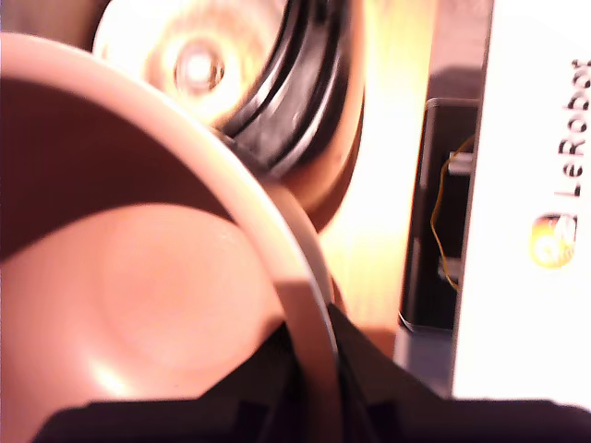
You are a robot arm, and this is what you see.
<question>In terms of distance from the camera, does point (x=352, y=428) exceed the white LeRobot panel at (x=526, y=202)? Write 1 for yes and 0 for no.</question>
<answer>0</answer>
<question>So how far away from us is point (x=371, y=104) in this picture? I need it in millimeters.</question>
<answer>360 millimeters</answer>
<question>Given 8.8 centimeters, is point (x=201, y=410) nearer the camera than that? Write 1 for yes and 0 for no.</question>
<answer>1</answer>
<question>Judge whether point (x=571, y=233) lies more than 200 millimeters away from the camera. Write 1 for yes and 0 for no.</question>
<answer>1</answer>
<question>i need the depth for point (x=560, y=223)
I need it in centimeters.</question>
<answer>32.6 centimeters</answer>
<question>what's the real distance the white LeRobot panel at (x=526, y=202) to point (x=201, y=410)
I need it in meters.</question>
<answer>0.332 meters</answer>
